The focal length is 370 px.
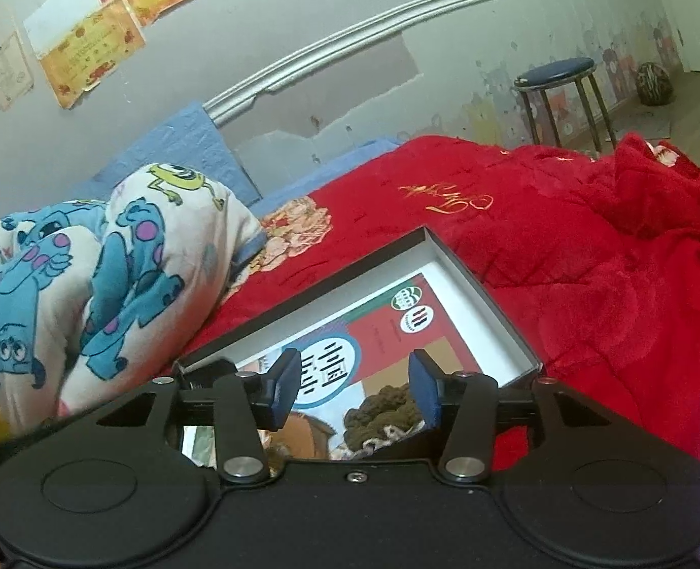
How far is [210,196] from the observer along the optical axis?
2.017ft

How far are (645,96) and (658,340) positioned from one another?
2109 mm

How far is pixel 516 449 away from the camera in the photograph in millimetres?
172

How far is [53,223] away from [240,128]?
2.379ft

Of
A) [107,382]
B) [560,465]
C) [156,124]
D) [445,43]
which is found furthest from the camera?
[445,43]

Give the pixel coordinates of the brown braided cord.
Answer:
(384, 407)

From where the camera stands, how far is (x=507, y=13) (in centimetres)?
117.5

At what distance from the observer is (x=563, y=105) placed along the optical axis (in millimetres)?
1359

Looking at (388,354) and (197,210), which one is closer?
(388,354)

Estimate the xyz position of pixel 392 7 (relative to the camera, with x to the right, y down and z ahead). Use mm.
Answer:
(151, -995, 1091)

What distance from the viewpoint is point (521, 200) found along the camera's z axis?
1.227 feet

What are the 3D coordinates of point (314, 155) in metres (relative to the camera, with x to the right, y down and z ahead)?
(-0.121, -0.437, 1.237)

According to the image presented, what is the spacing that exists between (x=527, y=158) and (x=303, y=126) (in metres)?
0.900

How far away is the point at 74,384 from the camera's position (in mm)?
448

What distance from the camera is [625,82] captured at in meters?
1.430

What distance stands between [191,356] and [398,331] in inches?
9.72

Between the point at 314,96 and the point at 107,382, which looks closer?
the point at 107,382

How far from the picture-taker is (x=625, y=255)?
0.781 feet
